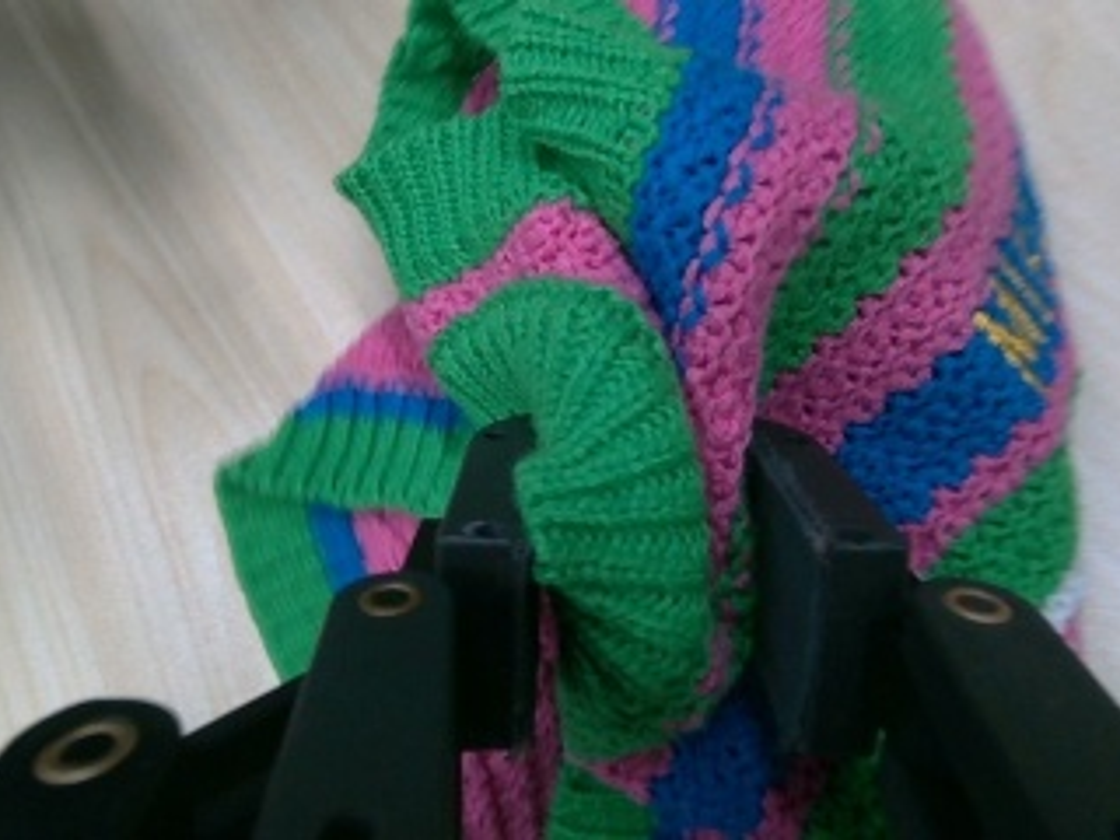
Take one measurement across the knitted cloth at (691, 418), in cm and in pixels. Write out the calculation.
Actual size ≈ 12.1 cm
Opposite edges: (288, 418), (1062, 418)
Size in pixels = 1062 − 288 = 774 px
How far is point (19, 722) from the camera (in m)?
0.15
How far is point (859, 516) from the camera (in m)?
0.07
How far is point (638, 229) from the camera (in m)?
0.09
